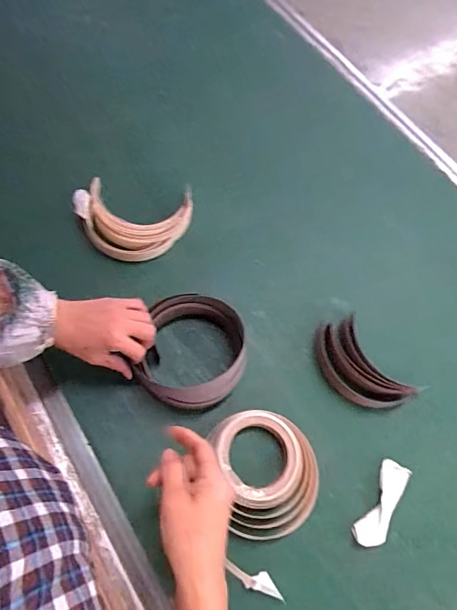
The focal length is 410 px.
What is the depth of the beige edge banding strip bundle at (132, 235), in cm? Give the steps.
Edge pixels: (73, 210), (193, 210)
Real size ≈ 18.3 cm
Apparent size = 193 − 73 = 120 px
Depth = focal length × real size / apparent size = 410 × 18.3 / 120 = 62.5 cm
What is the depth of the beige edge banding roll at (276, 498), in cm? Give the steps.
Edge pixels: (262, 409), (262, 541)
Real size ≈ 16.2 cm
Apparent size = 541 − 409 = 132 px
Depth = focal length × real size / apparent size = 410 × 16.2 / 132 = 50.3 cm
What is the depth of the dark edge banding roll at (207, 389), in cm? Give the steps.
Edge pixels: (189, 293), (188, 411)
Real size ≈ 15.8 cm
Apparent size = √((189 − 188)² + (411 − 293)²) = 118 px
Depth = focal length × real size / apparent size = 410 × 15.8 / 118 = 54.9 cm
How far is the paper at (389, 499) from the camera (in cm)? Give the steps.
Edge pixels: (400, 465), (362, 547)
Real size ≈ 11.2 cm
Apparent size = √((400 − 362)² + (547 − 465)²) = 90 px
Depth = focal length × real size / apparent size = 410 × 11.2 / 90 = 51.0 cm
